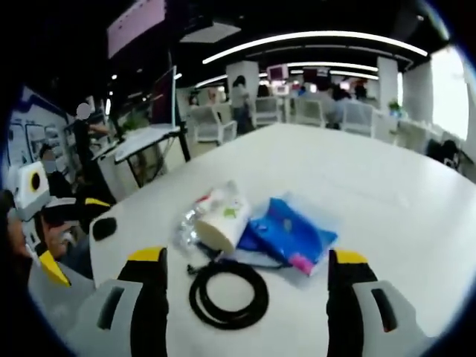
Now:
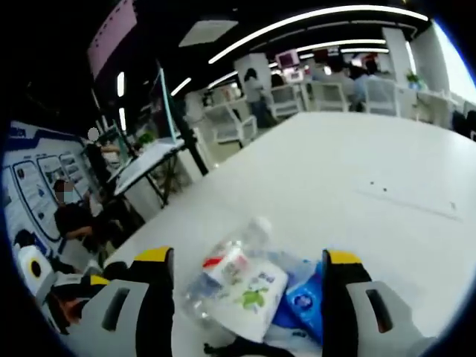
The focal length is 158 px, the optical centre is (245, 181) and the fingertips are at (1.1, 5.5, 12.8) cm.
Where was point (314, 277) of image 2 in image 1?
[269, 213]
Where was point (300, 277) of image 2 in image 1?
[259, 213]
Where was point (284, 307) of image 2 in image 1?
[248, 232]
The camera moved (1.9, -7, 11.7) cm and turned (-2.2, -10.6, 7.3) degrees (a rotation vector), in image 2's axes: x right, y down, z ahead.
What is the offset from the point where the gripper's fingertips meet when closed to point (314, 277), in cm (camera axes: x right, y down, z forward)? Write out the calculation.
Same point in image 1: (269, 213)
Lens distortion: too large to triangulate
Depth ~ 13.9 cm
Right of the camera ~ 7.6 cm
Down from the camera ~ 10.6 cm
From the fingertips = (right, down, depth) - fingertips = (7.6, 10.6, 13.9) - (1.1, 5.5, 12.8) = (6.5, 5.1, 1.1) cm
Would closing now pinch that exact spot? no
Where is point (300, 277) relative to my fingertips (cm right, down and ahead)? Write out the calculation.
Same point in image 1: (259, 213)
Lens distortion: too large to triangulate
Depth ~ 16.6 cm
Right of the camera ~ 6.9 cm
Down from the camera ~ 12.2 cm
From the fingertips = (right, down, depth) - fingertips = (6.9, 12.2, 16.6) - (1.1, 5.5, 12.8) = (5.8, 6.7, 3.8) cm
Would closing now pinch that exact spot? no
